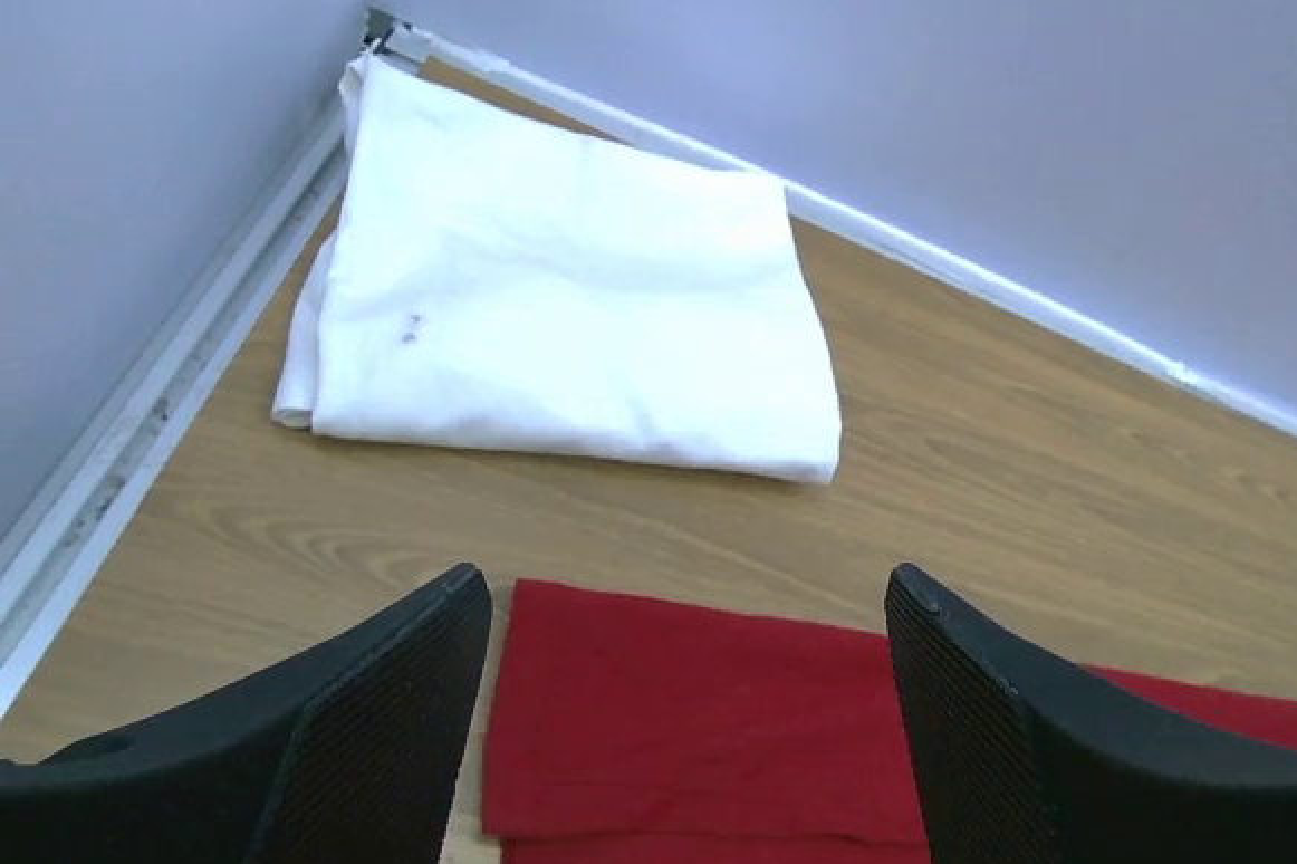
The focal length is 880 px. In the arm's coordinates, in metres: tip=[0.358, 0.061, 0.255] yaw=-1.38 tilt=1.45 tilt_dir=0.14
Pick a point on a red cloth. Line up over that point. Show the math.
Red cloth: pixel (702, 800)
Where the gripper would land: (486, 828)
Offset right in the image ≈ 0.087 m
Offset up in the image ≈ 0.017 m
Image right, in the arm's axes = (cos(yaw), sin(yaw)) = (cos(-1.38), sin(-1.38)) = (0.190, -0.982)
Image up, in the arm's axes = (-sin(yaw), cos(yaw)) = (0.982, 0.190)
Move = offset right × image right + offset up × image up = 0.087 × (0.190, -0.982) + 0.017 × (0.982, 0.190) = (0.033, -0.082) m
Goal = tip + move = (0.358, 0.061) + (0.033, -0.082) = (0.391, -0.021) m
Distance to move = √(0.033² + (-0.082)²) = 0.088 m
Lined up to begin with (within 0.02 m)? 0.088 ≥ 0.02, so no
